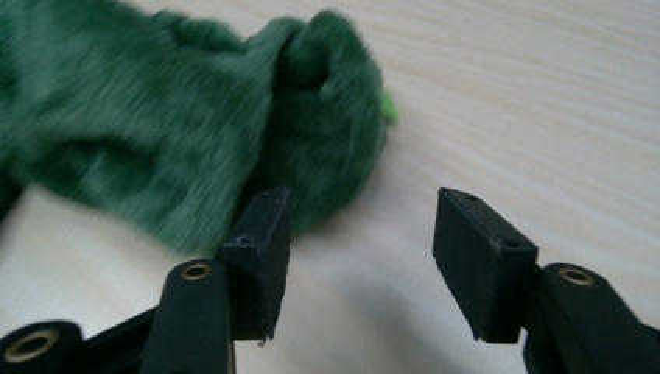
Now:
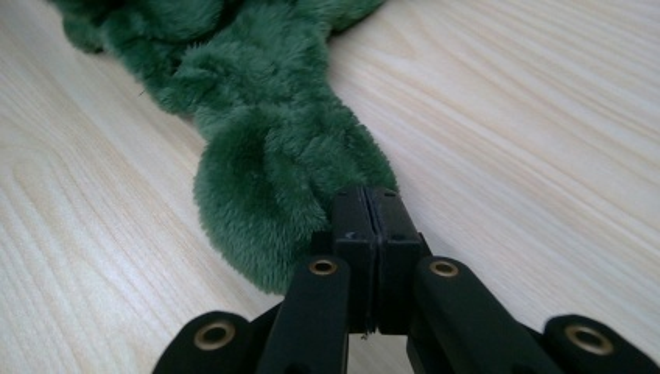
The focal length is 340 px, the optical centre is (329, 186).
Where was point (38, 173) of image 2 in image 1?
out of view
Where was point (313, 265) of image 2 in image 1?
on the gripper
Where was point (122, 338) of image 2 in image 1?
out of view
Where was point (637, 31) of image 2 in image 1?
[537, 122]
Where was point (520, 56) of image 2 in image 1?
[436, 157]
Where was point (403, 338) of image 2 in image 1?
on the gripper
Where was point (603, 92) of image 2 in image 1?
[516, 187]
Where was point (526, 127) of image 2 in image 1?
hidden
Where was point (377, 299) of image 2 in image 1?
on the gripper
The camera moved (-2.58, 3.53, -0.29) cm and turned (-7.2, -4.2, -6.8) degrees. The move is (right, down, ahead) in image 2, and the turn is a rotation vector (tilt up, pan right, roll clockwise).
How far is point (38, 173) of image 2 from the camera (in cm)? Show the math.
In image 1: out of view, so can't triangulate
Depth ~ 15.1 cm
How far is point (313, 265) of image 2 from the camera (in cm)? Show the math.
In image 1: it moves with the camera, so can't triangulate
Depth ~ 7.0 cm
